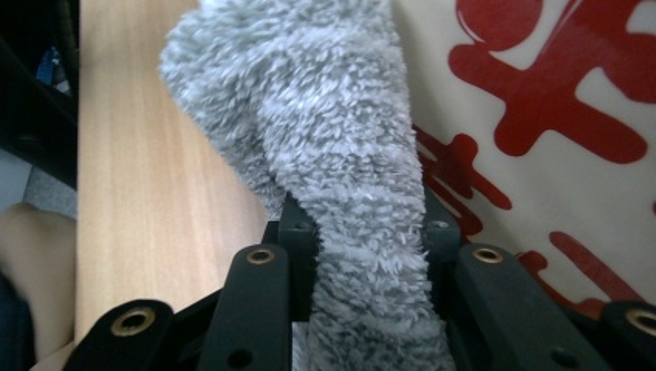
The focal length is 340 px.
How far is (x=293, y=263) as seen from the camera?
0.259 ft

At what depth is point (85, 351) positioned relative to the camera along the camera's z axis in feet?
0.167

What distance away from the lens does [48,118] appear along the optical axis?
286 mm

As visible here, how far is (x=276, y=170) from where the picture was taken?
0.279 feet

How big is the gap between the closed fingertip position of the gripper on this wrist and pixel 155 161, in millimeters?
157

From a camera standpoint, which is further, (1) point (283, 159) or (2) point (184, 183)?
(2) point (184, 183)

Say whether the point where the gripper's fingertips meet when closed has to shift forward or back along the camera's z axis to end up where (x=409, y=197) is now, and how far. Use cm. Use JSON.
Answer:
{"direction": "back", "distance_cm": 3.5}

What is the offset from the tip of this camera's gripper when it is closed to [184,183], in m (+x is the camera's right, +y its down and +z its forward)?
(-0.094, -0.008, 0.089)

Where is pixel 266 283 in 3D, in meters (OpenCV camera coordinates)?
(-0.011, 0.019, 0.064)

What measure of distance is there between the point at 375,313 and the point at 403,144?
0.039m

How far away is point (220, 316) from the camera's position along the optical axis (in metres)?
0.056

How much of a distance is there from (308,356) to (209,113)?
0.066m

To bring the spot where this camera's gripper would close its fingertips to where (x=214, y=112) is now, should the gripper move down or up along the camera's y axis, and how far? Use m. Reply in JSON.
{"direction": "up", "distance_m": 0.025}

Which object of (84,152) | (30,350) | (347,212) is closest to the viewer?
(347,212)

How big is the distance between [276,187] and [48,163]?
1.083 ft

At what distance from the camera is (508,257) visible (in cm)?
7.1

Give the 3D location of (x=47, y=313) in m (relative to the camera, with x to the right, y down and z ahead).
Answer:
(-0.154, 0.071, 0.184)

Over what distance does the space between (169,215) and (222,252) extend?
44mm

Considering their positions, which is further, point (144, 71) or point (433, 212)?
point (144, 71)

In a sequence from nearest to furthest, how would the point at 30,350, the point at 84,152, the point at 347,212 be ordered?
the point at 347,212 < the point at 30,350 < the point at 84,152

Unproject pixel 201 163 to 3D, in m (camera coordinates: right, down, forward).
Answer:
(-0.076, -0.013, 0.203)

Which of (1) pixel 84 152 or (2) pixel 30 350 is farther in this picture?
(1) pixel 84 152

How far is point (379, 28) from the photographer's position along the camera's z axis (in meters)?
0.076

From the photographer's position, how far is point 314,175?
0.079 m

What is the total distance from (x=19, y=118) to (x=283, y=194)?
30.0cm

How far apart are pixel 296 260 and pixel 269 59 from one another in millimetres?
48

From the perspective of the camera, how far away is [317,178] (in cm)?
7.9
